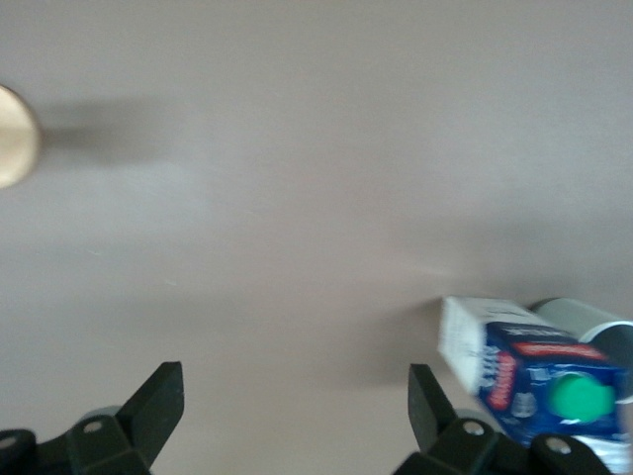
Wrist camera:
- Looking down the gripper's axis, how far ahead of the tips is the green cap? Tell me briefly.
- Around 9.4 cm to go.
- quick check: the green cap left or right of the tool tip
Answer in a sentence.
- It's right for the green cap.
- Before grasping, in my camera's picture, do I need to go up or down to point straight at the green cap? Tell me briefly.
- Down, toward the green cap.
